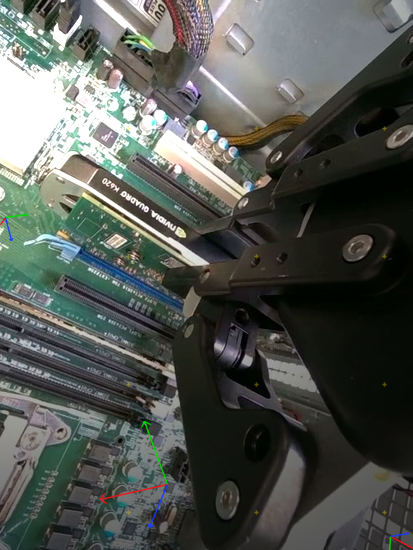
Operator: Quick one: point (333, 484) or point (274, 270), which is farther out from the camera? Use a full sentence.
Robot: Checking point (274, 270) against point (333, 484), the farther from the camera turns out to be point (274, 270).
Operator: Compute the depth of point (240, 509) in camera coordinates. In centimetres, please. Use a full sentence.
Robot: The depth at point (240, 509) is 6.2 centimeters.
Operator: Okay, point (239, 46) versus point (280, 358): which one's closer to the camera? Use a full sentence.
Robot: Between point (239, 46) and point (280, 358), the lens is nearest to point (239, 46).
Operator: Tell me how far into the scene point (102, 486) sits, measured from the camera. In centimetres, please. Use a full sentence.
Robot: The distance between the camera and point (102, 486) comes out to 18.0 centimeters.
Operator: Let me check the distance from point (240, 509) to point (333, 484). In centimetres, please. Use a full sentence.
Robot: The 3D distance between point (240, 509) and point (333, 484) comes to 1.7 centimeters.
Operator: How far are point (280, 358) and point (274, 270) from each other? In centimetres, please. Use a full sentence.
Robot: Between point (280, 358) and point (274, 270), the distance is 14.2 centimeters.
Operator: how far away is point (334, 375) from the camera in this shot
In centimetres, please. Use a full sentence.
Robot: In camera coordinates, point (334, 375) has a depth of 6.3 centimeters.
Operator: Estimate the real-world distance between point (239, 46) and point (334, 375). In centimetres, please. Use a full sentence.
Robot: Measured point to point, point (239, 46) and point (334, 375) are 17.8 centimeters apart.
